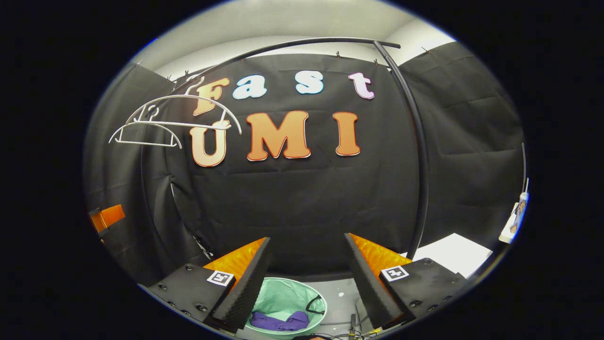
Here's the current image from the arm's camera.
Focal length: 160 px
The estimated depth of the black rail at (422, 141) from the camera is 79.0 centimeters.
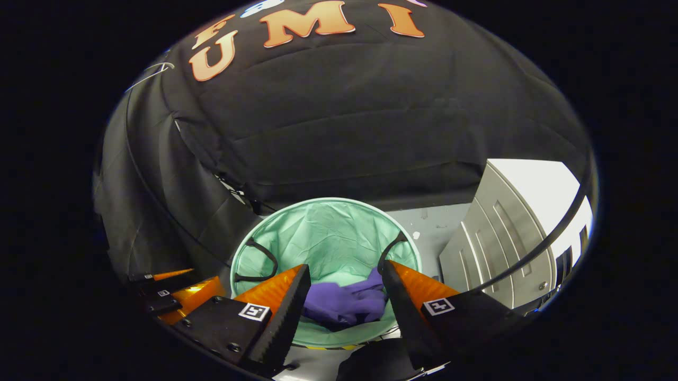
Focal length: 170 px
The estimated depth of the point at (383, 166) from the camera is 83.8 centimeters.
